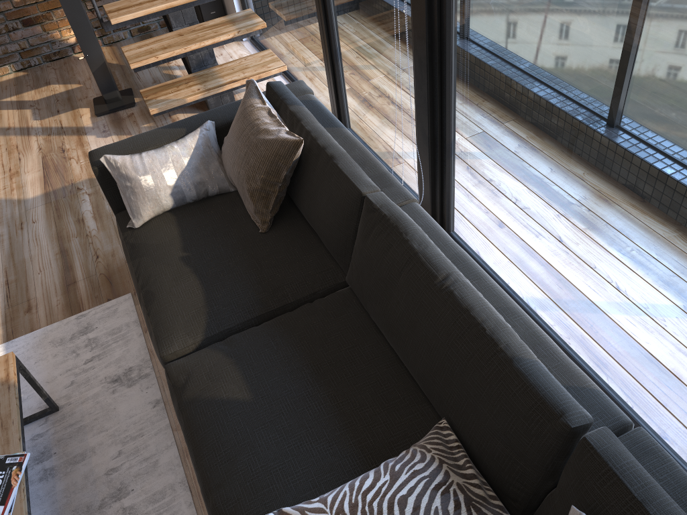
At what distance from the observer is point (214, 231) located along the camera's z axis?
2.32 metres

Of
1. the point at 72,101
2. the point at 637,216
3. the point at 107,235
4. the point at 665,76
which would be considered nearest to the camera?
the point at 665,76

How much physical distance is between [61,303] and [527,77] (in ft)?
7.13

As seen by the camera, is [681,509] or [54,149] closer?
[681,509]

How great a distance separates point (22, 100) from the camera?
167 inches

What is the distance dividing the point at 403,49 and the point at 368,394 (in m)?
1.42

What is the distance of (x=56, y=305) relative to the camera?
2687 millimetres

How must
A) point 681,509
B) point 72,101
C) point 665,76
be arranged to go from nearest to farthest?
point 681,509
point 665,76
point 72,101

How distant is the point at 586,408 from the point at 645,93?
745 mm

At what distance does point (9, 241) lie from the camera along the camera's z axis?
121 inches

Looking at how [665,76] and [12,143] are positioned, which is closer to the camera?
[665,76]

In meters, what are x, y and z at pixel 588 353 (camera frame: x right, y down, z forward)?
(0.83, 0.29, 2.03)

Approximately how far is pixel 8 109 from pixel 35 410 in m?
2.76

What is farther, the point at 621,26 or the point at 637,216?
the point at 637,216

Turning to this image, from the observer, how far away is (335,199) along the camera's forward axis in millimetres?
2016

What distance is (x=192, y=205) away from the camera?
2.46 m

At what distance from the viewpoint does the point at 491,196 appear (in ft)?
7.25

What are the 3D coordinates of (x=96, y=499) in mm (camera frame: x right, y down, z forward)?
(-825, 777, 1986)

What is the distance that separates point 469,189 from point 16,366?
176cm

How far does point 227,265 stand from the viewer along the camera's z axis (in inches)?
86.0

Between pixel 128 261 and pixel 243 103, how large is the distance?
77 centimetres

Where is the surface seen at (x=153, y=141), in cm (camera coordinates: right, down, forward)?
(-79, -52, 247)

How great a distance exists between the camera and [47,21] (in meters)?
4.49
